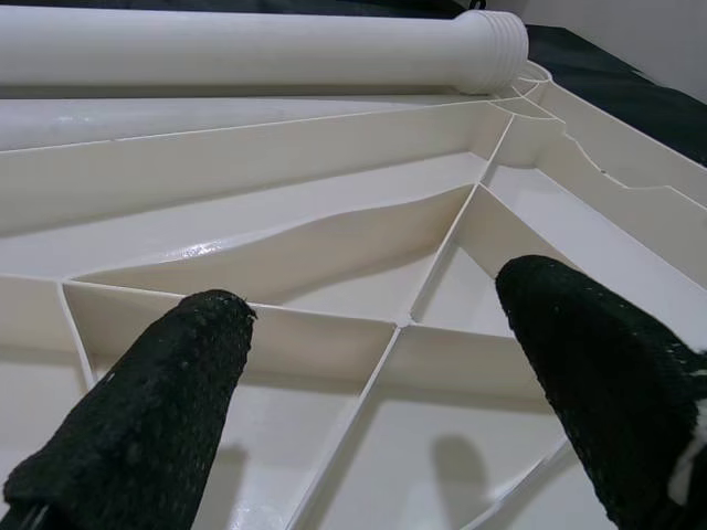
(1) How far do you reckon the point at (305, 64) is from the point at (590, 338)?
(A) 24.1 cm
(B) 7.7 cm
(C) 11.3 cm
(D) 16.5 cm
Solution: (A) 24.1 cm
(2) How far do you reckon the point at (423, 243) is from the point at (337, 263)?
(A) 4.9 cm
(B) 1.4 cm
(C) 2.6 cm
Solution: (A) 4.9 cm
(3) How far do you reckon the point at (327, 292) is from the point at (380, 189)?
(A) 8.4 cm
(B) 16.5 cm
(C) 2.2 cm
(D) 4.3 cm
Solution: (A) 8.4 cm
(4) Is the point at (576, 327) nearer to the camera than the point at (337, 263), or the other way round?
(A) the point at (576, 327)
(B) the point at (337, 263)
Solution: (A) the point at (576, 327)
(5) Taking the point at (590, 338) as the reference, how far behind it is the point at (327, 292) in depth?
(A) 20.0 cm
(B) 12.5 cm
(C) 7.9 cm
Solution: (B) 12.5 cm
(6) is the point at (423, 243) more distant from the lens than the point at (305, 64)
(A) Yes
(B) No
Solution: (B) No
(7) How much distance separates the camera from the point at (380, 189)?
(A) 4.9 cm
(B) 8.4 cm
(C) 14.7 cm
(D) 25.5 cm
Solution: (D) 25.5 cm
